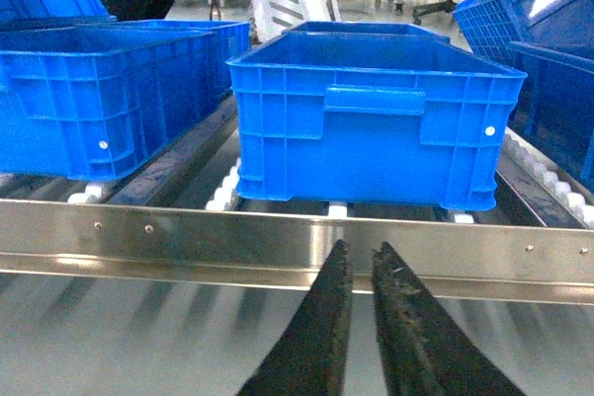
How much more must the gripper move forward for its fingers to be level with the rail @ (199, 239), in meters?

It's 0.253 m.

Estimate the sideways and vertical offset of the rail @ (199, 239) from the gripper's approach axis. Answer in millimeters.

You'd move 149 mm left and 214 mm down.

